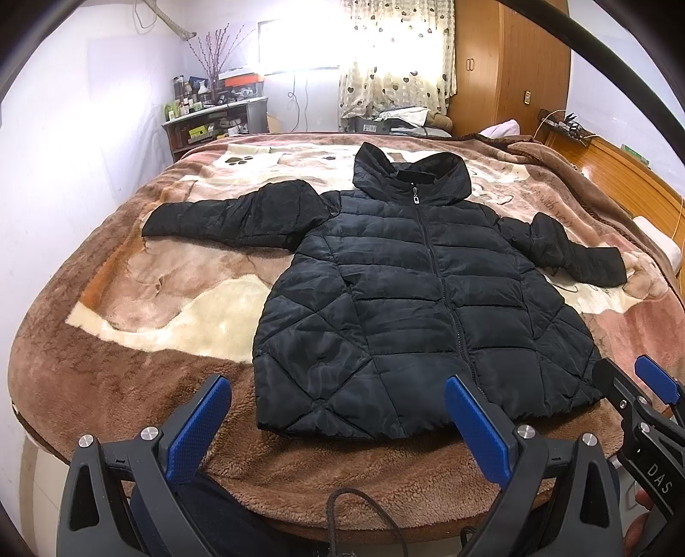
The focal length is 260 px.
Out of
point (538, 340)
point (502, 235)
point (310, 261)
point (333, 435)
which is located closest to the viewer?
point (333, 435)

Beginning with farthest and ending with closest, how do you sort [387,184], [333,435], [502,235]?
[387,184], [502,235], [333,435]

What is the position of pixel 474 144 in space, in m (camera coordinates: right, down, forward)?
(0.700, -0.800, 1.063)

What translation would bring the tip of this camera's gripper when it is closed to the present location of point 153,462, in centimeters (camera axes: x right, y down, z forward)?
(-5.3, 1.2, -8.0)

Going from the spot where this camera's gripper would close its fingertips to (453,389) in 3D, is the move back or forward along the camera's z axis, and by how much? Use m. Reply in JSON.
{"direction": "back", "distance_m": 0.028}

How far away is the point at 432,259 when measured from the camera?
0.414 m

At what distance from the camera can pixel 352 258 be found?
1.324ft

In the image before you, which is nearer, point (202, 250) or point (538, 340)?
point (538, 340)

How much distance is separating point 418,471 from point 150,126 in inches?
83.30

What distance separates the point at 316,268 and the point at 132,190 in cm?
159.5

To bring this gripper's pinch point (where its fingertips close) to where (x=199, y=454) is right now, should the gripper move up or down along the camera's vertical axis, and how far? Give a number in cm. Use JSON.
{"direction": "down", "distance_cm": 2.2}

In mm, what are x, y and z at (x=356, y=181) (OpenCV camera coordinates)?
(42, -284, 590)

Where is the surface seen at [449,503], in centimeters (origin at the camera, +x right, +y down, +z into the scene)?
(10.4, 19.3, 17.7)

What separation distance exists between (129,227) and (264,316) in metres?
0.496

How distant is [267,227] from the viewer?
17.63 inches

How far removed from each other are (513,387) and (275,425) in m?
0.252

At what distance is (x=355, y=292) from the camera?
35.2 cm

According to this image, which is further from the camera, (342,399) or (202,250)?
(202,250)

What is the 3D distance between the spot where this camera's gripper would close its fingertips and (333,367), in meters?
0.151

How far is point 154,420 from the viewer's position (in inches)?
8.81

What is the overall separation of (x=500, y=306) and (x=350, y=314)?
0.716ft

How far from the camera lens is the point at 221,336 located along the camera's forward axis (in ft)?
1.088

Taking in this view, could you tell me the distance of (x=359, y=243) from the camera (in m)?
0.431

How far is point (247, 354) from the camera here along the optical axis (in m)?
0.317

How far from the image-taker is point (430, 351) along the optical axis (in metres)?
0.288

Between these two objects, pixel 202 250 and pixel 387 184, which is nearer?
pixel 202 250

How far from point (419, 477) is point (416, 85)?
2250 mm
